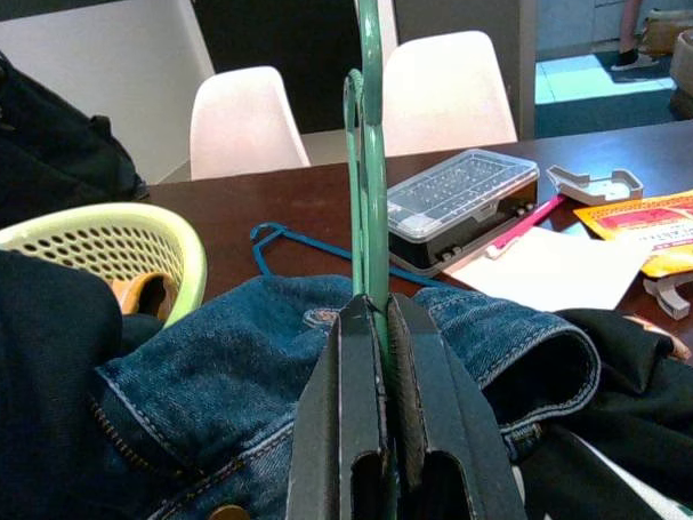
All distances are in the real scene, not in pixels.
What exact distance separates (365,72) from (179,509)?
0.414 feet

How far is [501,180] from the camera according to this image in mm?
481

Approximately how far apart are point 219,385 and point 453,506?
88 mm

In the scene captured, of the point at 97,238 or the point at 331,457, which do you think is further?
the point at 97,238

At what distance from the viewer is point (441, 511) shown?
6.8 cm

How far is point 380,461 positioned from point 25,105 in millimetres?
693

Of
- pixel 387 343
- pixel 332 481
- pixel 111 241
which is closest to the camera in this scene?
pixel 332 481

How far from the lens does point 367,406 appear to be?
0.073 m

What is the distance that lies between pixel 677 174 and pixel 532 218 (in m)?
0.186

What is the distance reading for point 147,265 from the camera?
1.333ft

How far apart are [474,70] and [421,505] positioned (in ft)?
3.501

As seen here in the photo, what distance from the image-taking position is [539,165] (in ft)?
1.940

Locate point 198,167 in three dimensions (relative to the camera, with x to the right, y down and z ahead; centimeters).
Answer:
(-35.2, -21.9, 107.7)

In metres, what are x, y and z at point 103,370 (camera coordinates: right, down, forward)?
(-0.076, 0.034, 0.143)

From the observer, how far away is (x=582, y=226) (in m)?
0.455

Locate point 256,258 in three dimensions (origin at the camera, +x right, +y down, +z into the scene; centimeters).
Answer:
(-10.1, -0.2, 51.3)

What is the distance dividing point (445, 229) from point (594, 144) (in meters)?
0.321

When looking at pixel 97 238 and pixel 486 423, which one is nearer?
pixel 486 423

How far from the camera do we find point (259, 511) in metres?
0.129

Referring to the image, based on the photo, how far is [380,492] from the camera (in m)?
0.067

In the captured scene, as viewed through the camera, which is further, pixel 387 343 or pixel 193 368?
pixel 193 368

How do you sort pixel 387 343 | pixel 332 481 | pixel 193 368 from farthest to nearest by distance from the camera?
1. pixel 193 368
2. pixel 387 343
3. pixel 332 481

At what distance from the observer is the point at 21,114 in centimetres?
57.1
